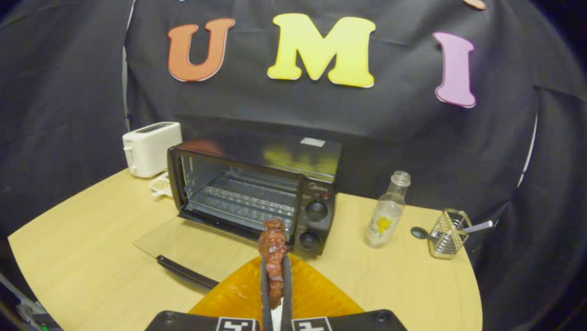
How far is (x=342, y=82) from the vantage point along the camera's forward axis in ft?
2.14

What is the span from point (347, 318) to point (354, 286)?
13.54 inches

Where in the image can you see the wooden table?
(91, 277)

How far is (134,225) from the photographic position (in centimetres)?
42.2

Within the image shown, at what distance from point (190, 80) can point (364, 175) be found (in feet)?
2.50

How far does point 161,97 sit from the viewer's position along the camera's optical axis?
76.4 cm

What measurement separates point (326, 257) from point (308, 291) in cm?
35.3

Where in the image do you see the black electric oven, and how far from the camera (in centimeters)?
[253, 191], 56.2 centimeters

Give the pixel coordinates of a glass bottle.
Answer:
(385, 218)

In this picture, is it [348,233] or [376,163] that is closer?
[348,233]

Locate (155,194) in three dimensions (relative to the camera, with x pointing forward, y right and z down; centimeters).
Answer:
(53.2, -38.5, 9.1)

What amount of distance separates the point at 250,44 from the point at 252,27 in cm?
8.1

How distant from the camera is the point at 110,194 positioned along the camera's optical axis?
1.754 feet

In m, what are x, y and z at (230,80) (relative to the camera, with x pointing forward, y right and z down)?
(0.731, -0.221, -0.352)

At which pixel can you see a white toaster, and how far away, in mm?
(150, 148), 612 mm

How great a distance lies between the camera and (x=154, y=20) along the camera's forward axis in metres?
0.58

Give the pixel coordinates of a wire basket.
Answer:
(448, 235)

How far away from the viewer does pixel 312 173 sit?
357 millimetres

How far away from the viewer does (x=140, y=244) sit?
0.36 m

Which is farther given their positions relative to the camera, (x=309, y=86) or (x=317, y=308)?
(x=309, y=86)

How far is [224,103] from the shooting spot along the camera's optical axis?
0.77 metres

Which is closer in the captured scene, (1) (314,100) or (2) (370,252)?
(2) (370,252)
